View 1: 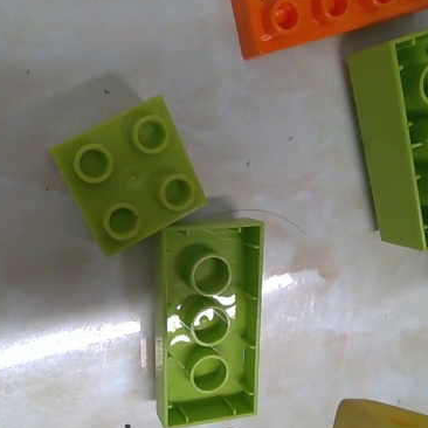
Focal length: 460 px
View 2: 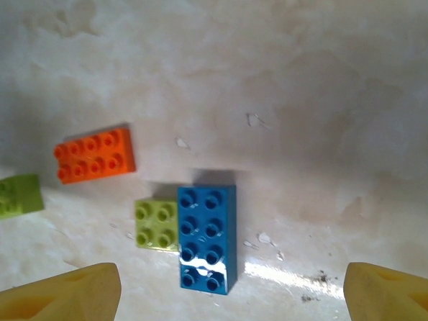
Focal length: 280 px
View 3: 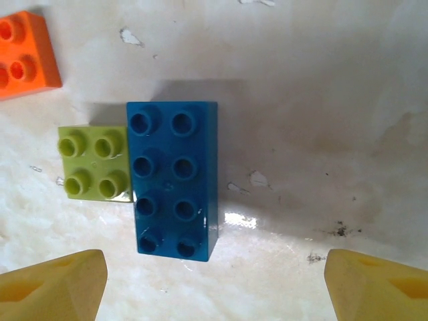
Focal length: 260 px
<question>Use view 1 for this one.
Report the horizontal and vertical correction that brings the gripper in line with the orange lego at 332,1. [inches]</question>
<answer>About 2.0 inches right and 3.1 inches up.</answer>
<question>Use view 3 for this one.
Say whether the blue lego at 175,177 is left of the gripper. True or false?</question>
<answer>true</answer>
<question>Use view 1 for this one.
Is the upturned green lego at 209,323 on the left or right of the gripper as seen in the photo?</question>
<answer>Going by the photo, right.</answer>
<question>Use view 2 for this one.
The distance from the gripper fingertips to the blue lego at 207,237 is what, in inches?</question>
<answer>My estimate: 2.9 inches.</answer>
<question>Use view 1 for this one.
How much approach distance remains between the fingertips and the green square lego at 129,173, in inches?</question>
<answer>Close to 1.7 inches.</answer>
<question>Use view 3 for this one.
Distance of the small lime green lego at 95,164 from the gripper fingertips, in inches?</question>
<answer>It's 2.4 inches.</answer>
